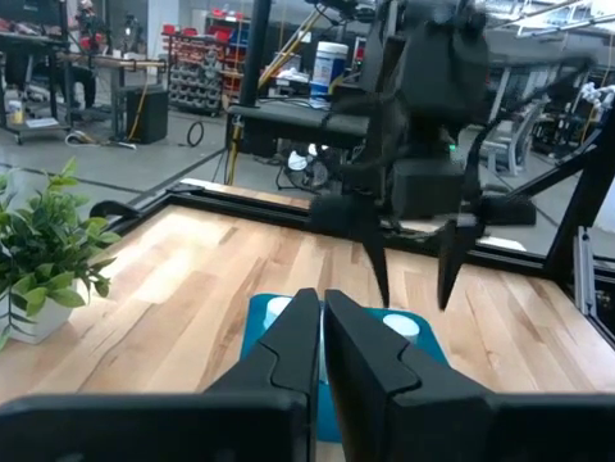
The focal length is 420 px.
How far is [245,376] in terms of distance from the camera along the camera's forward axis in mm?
61

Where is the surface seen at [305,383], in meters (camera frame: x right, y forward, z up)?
(0.000, 0.060, -0.022)

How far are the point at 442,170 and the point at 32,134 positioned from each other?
427.8 centimetres

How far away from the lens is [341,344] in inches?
3.29

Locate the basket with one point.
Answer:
(424, 339)

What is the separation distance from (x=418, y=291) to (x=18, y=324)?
51.3cm

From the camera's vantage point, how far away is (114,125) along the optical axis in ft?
12.637

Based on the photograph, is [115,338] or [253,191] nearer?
[115,338]

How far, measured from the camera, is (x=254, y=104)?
1213mm

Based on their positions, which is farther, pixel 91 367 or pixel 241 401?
pixel 91 367

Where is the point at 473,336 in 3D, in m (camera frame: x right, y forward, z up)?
(0.214, 0.548, -0.137)

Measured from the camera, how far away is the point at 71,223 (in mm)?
385

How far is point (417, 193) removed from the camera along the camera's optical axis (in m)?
0.303

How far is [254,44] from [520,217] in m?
0.984

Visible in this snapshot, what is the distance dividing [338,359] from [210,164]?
388.1 centimetres

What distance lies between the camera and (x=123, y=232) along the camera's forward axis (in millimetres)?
643

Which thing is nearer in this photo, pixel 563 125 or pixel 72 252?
pixel 72 252

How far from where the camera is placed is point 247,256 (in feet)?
2.134
